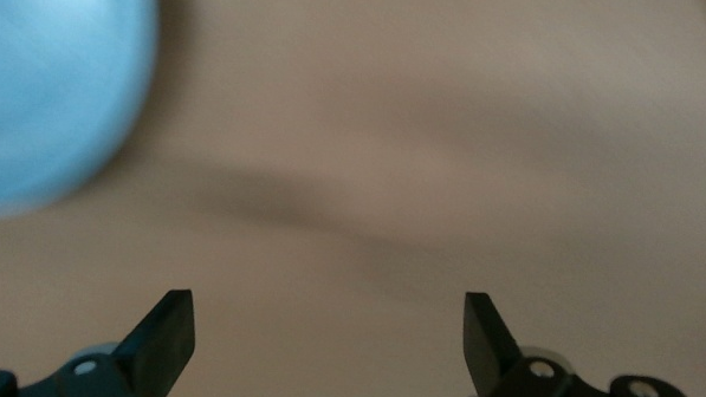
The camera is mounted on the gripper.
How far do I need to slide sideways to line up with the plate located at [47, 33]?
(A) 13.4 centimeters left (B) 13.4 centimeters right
(A)
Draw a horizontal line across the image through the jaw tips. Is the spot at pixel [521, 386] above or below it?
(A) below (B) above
(A)
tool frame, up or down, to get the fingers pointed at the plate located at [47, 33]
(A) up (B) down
(A)
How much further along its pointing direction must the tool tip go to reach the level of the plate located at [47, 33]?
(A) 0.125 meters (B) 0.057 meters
(B)
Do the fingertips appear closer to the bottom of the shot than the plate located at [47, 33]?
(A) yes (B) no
(A)
